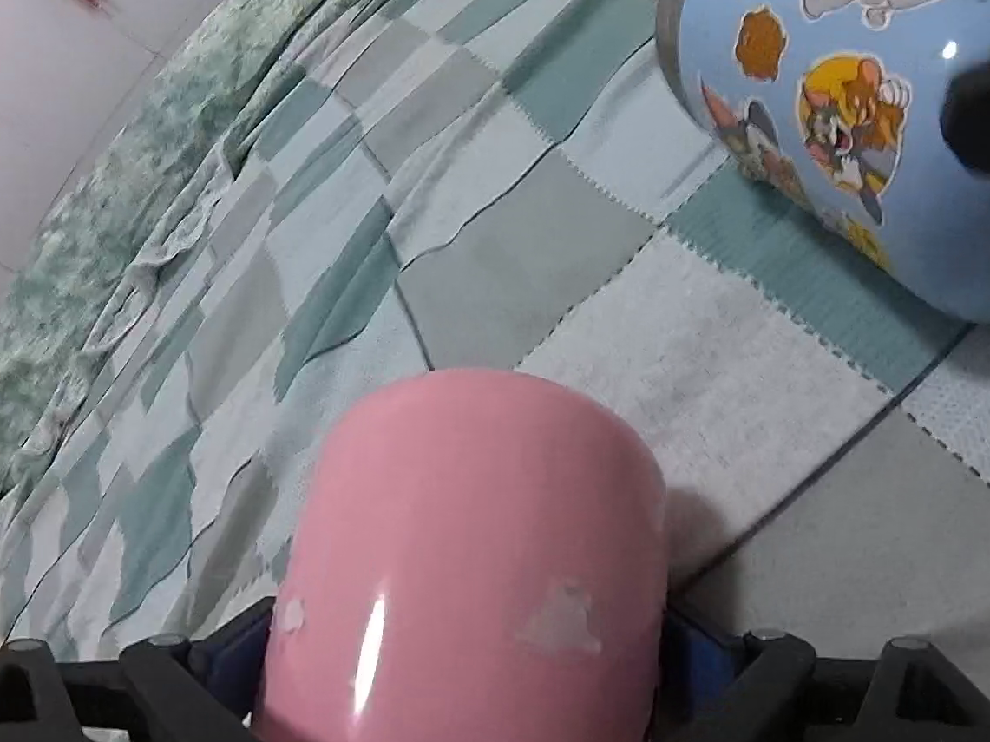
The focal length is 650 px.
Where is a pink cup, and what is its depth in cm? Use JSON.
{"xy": [473, 559], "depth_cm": 10.0}
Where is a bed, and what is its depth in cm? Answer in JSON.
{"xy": [560, 255], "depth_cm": 23.7}
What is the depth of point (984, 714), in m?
0.063
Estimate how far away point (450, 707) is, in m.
0.092
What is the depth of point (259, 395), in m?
0.356
